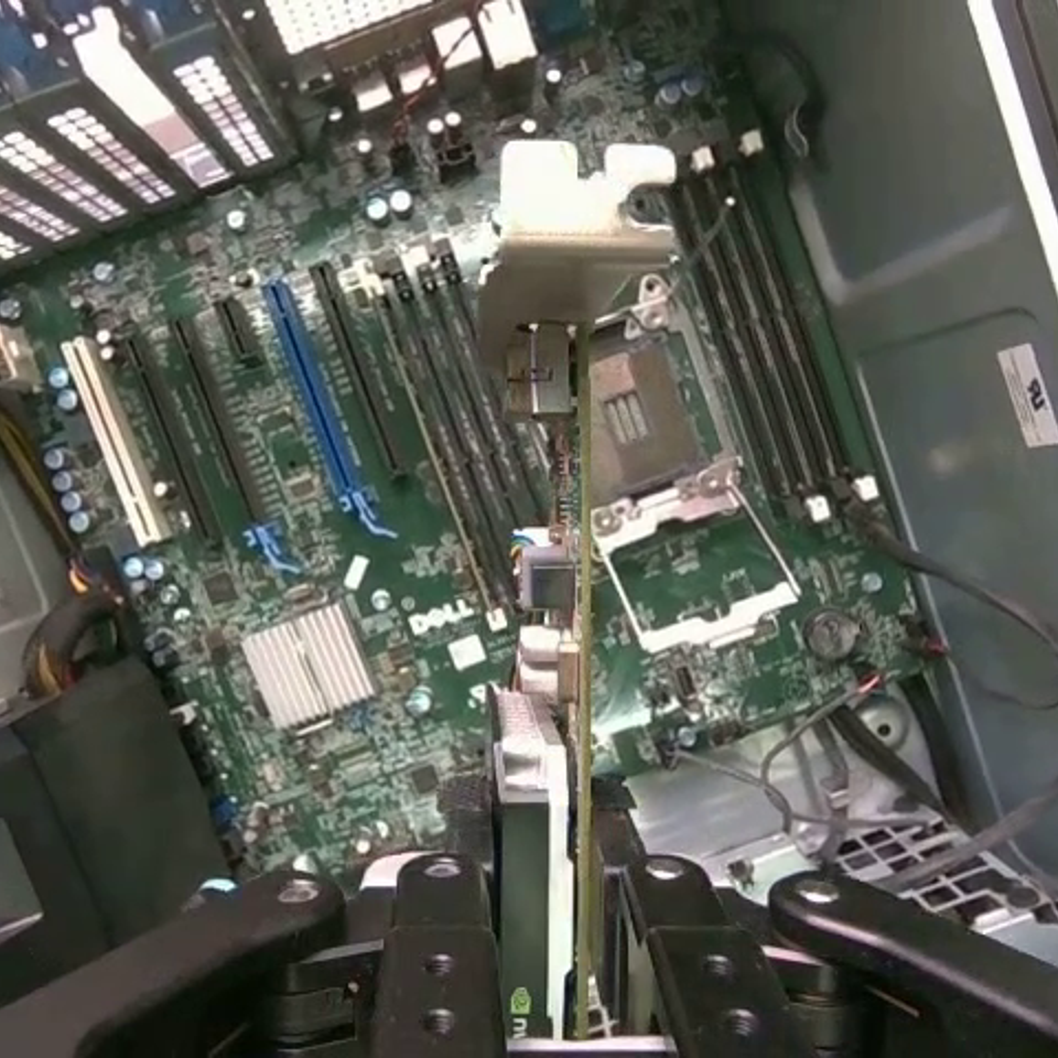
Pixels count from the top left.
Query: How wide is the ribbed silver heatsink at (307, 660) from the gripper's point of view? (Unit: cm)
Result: About 4.2 cm.
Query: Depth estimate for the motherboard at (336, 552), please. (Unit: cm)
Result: About 36.1 cm.
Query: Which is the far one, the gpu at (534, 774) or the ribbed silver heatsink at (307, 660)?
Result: The ribbed silver heatsink.
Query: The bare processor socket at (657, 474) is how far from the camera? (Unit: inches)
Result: About 14.0 in.
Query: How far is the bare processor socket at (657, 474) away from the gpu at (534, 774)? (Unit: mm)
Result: About 238 mm.
